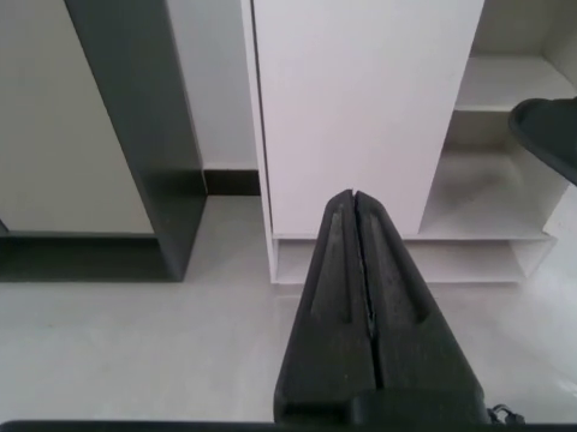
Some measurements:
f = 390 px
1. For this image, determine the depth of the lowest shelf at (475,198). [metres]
approximately 0.743 m
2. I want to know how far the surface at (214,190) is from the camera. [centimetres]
approximately 100.0 cm
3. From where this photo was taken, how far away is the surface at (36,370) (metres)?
approximately 0.708 m
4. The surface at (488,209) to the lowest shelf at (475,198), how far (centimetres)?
approximately 3.3 cm
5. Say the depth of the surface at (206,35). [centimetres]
approximately 75.3 cm
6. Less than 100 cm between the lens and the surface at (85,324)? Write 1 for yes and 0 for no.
1
